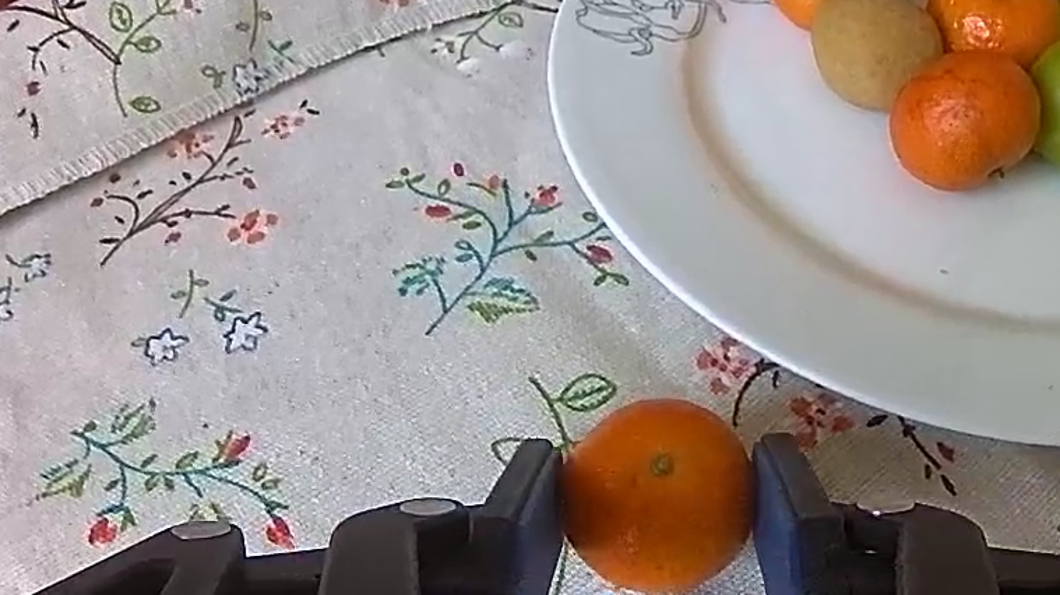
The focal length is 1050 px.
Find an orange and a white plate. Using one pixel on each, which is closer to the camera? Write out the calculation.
Orange: pixel (661, 490), depth: about 14.3 cm
White plate: pixel (1032, 307), depth: about 19.7 cm
Depths: 14.3 < 19.7
Closer to the camera: orange
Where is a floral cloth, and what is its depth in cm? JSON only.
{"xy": [233, 225], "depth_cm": 21.8}
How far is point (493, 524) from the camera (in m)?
0.116
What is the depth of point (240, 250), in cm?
21.2
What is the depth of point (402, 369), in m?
0.191
